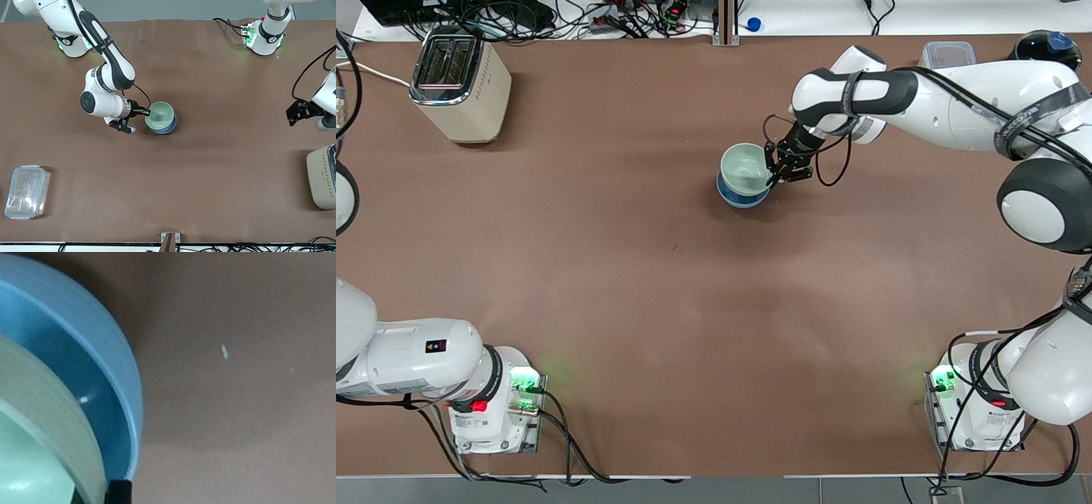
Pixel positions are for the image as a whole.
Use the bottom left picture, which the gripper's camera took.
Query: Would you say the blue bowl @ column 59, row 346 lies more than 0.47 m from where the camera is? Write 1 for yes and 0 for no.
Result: 0
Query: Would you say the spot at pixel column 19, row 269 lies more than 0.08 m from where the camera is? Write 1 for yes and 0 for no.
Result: 1
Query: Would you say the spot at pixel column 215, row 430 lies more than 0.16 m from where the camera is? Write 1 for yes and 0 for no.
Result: 1
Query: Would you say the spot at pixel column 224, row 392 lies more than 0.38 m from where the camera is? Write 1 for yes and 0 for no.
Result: 0
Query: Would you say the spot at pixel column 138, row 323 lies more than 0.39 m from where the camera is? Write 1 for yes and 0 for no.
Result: 0
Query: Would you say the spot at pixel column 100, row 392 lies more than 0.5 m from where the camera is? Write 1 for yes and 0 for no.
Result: 0
